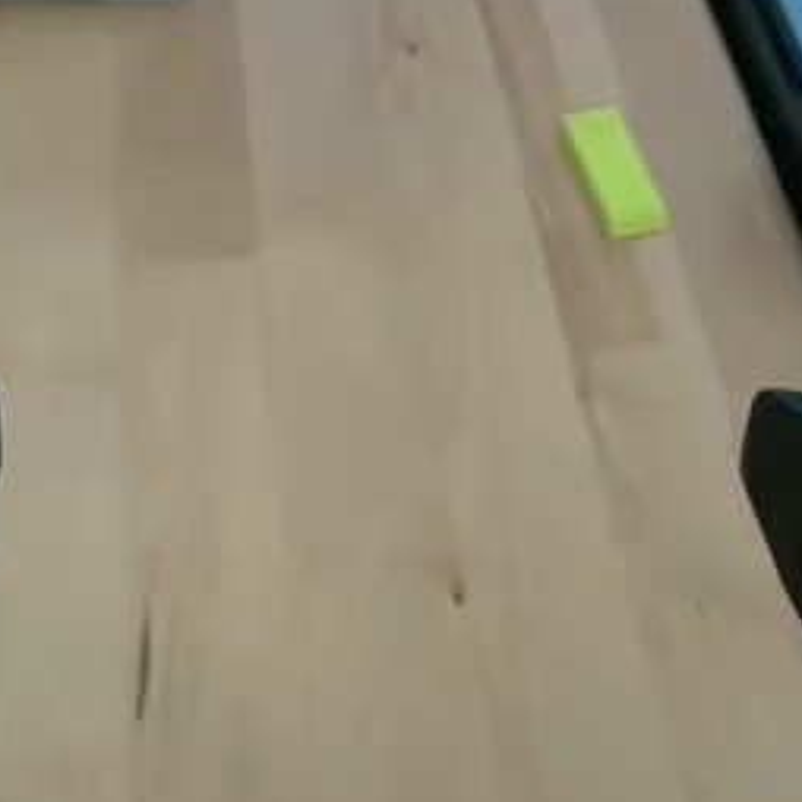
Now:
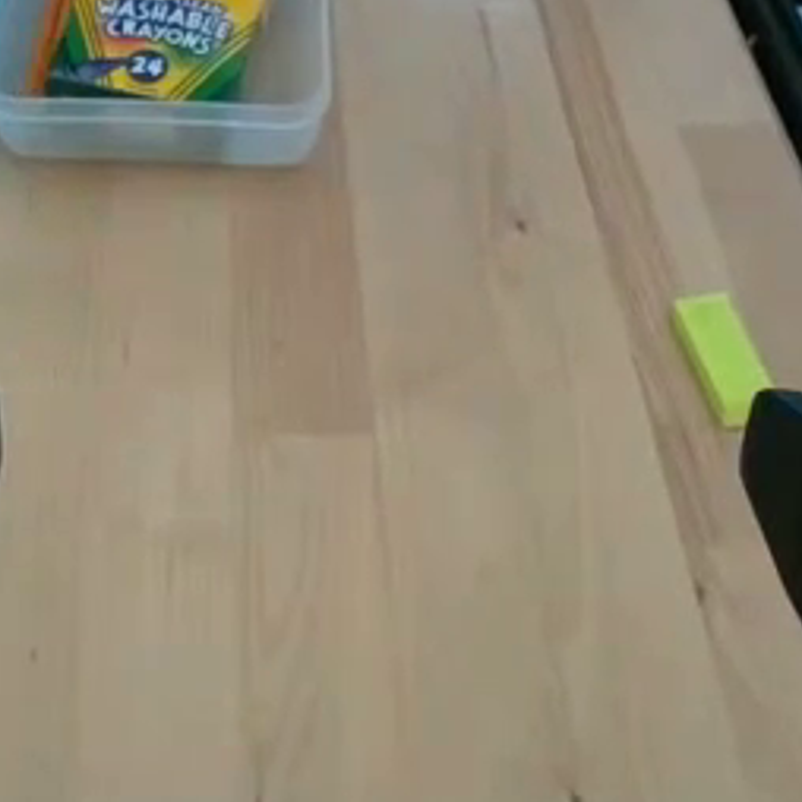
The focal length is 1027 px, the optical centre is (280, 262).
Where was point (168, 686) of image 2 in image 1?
[55, 506]
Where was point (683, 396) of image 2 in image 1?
[571, 208]
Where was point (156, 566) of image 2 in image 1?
[40, 394]
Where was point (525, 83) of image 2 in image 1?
out of view
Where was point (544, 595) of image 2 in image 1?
[429, 403]
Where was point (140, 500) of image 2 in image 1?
[23, 332]
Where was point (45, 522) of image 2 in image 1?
out of view
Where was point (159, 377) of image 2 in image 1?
[41, 212]
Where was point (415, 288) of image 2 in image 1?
[303, 115]
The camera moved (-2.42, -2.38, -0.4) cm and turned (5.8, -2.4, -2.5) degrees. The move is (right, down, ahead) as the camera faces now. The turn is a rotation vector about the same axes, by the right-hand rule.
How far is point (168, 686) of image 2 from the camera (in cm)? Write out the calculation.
Same point in image 1: (55, 506)
Lens distortion: small
Without the rotation = (55, 506) rotated by (-5.8, 2.4, 2.5) degrees = (81, 607)
Disparity in x = 81 - 168 = -87 px
Pixels from centre = 81 - 280 = -199 px
Depth = (focal length * move right - pixels from centre * move ahead) / disparity = (1027 * (-2.42) - (-199) * (-0.4)) / (-87) = (-2485.34 - 79.6) / (-87) = -2564.94 / (-87) = 29.5 cm
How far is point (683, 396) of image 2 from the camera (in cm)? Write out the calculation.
Same point in image 1: (571, 208)
Lens distortion: small
Without the rotation = (571, 208) rotated by (-5.8, 2.4, 2.5) degrees = (618, 326)
Disparity in y = 326 - 396 = -70 px
Pixels from centre = 326 - 262 = 64 px
Depth = (focal length * move down - pixels from centre * move ahead) / disparity = (1027 * (-2.38) - 64 * (-0.4)) / (-70) = (-2444.26 - (-25.6)) / (-70) = -2418.66 / (-70) = 34.6 cm
